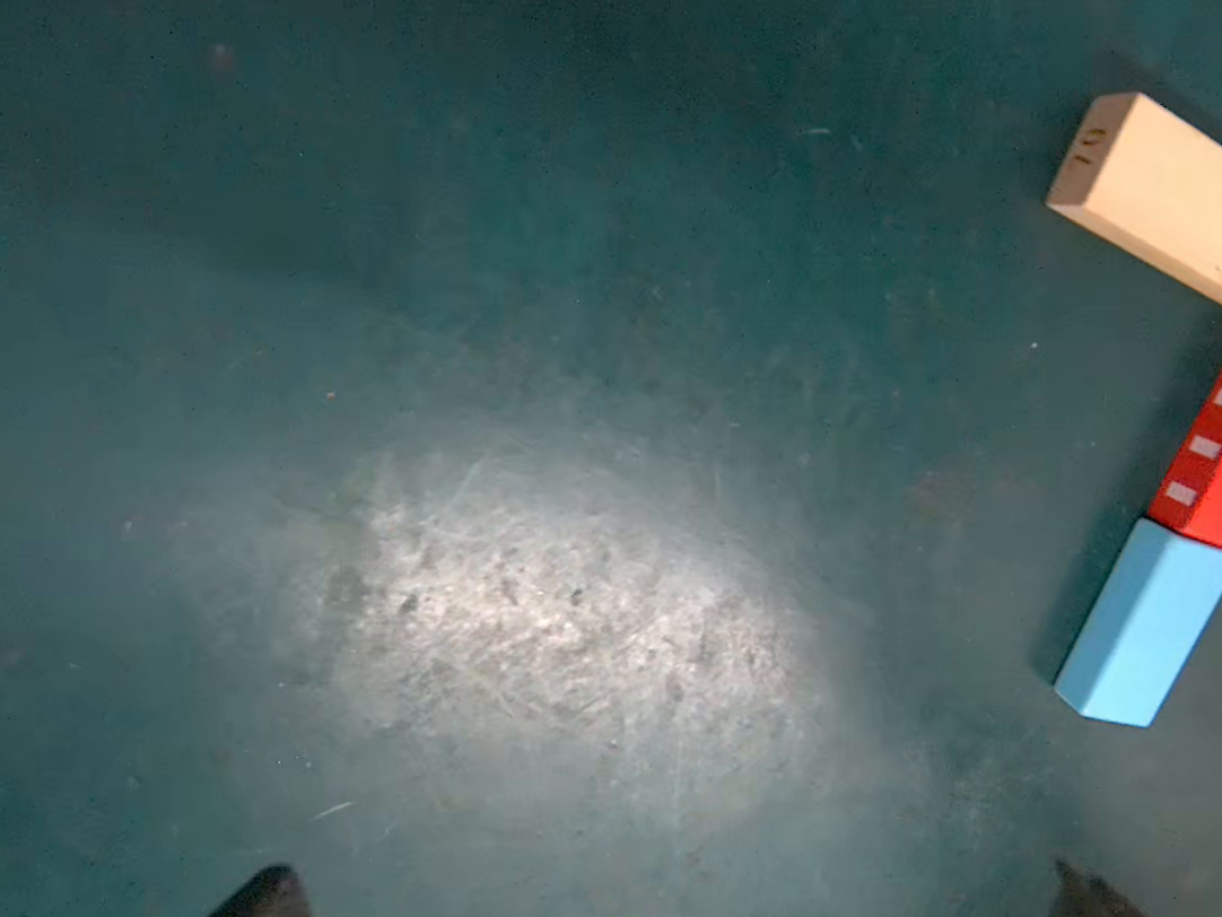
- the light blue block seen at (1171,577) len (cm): 5.5
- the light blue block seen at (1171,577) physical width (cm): 2.9
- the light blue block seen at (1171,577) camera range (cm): 21.1
